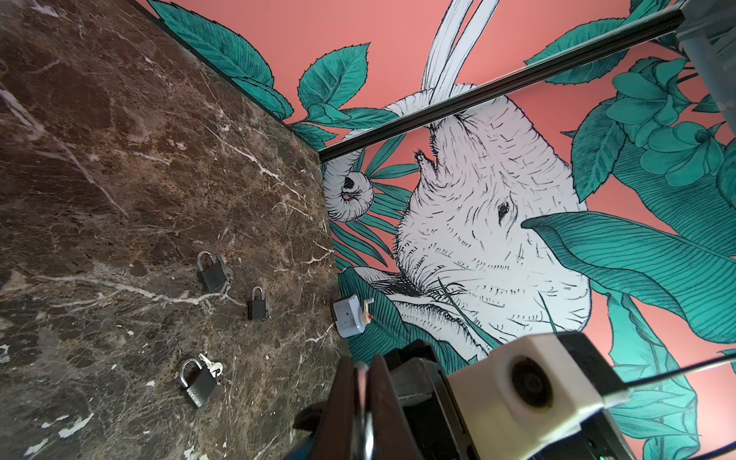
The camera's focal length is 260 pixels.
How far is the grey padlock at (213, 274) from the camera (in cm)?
34.5
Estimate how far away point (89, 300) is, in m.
0.240
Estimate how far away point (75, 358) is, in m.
0.223
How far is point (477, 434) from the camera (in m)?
0.148
